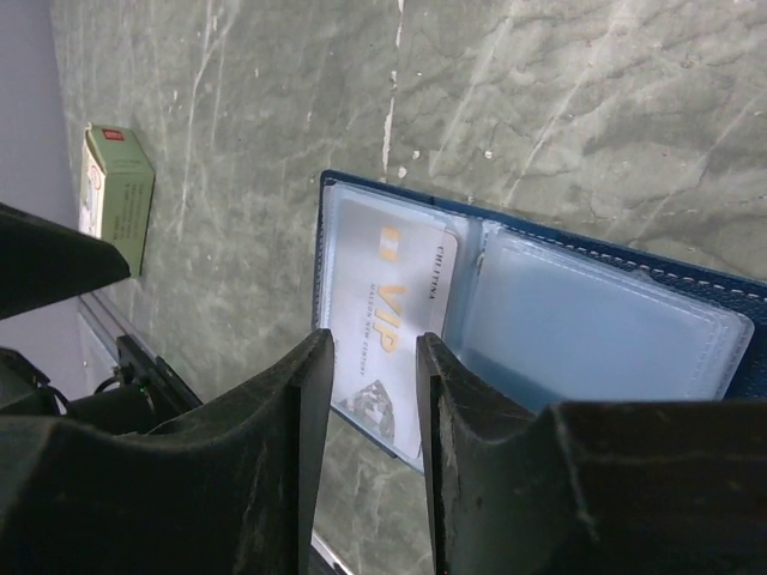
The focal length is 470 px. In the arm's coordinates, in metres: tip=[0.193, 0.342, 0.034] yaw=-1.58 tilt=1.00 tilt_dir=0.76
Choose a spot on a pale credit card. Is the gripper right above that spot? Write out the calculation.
Pale credit card: pixel (396, 262)
Going straight down, the gripper lands at: (416, 327)
Error right in the picture ≈ -0.010 m
Error up in the picture ≈ 0.021 m
Picture right, in the arm's axes = (cos(yaw), sin(yaw)) = (cos(-1.58), sin(-1.58)) = (-0.009, -1.000)
Picture up, in the arm's axes = (-sin(yaw), cos(yaw)) = (1.000, -0.009)
Move = error right · picture right + error up · picture up = -0.010 · (-0.009, -1.000) + 0.021 · (1.000, -0.009) = (0.021, 0.010) m
New position = tip + move = (0.193, 0.342) + (0.021, 0.010) = (0.214, 0.352) m
Length of the move = √(0.021² + 0.010²) = 0.023 m
Lined up (within 0.02 m)? 0.023 ≥ 0.02, so no
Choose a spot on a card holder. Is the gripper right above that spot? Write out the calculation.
Card holder: pixel (555, 314)
Going straight down, the gripper lands at: (416, 327)
Error right in the picture ≈ 0.048 m
Error up in the picture ≈ 0.015 m
Picture right, in the arm's axes = (cos(yaw), sin(yaw)) = (cos(-1.58), sin(-1.58)) = (-0.009, -1.000)
Picture up, in the arm's axes = (-sin(yaw), cos(yaw)) = (1.000, -0.009)
Move = error right · picture right + error up · picture up = 0.048 · (-0.009, -1.000) + 0.015 · (1.000, -0.009) = (0.015, -0.048) m
New position = tip + move = (0.193, 0.342) + (0.015, -0.048) = (0.208, 0.294) m
Length of the move = √(0.015² + (-0.048)²) = 0.050 m
Lined up (within 0.02 m)? 0.050 ≥ 0.02, so no
